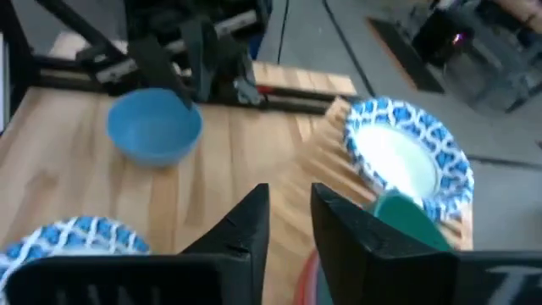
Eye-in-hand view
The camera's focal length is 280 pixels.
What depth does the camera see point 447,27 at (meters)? 3.176 m.
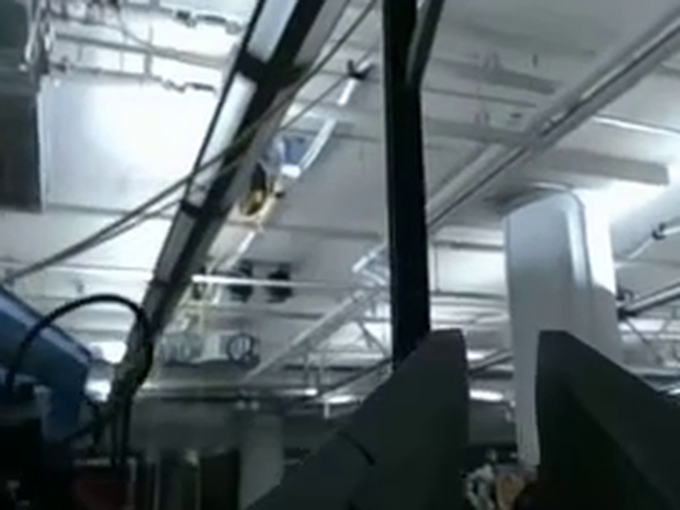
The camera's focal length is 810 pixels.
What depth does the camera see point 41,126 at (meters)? 3.326 m.
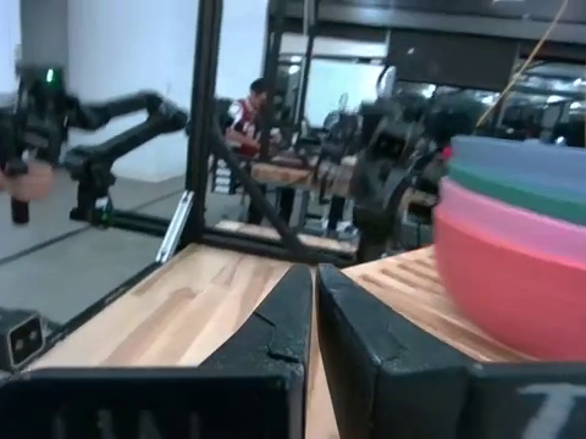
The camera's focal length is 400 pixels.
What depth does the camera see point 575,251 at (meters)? 0.202 m.
